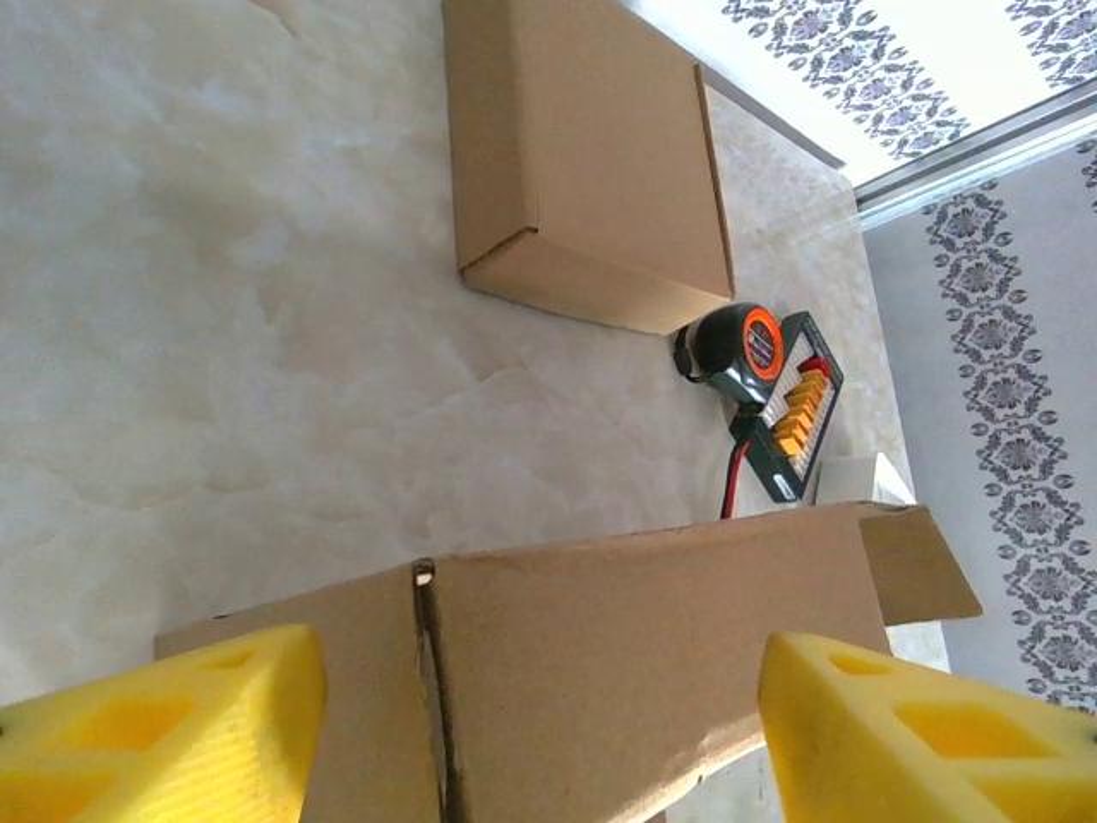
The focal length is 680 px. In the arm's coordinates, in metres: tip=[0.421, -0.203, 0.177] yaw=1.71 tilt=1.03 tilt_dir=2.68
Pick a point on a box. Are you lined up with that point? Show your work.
Box: at (588, 206)
Going straight down, the gripper lands at: (475, 661)
Gap right in the image ≈ 0.120 m
Gap up in the image ≈ 0.189 m
Image right, in the arm's axes = (cos(yaw), sin(yaw)) = (cos(1.71), sin(1.71)) = (-0.139, 0.990)
Image up, in the arm's axes = (-sin(yaw), cos(yaw)) = (-0.990, -0.139)
Move = gap right × image right + gap up × image up = 0.120 × (-0.139, 0.990) + 0.189 × (-0.990, -0.139) = (-0.204, 0.093) m
New position = tip + move = (0.421, -0.203) + (-0.204, 0.093) = (0.217, -0.110) m
Distance to move = √((-0.204)² + 0.093²) = 0.224 m
Lined up (within 0.02 m)? 0.224 ≥ 0.02, so no
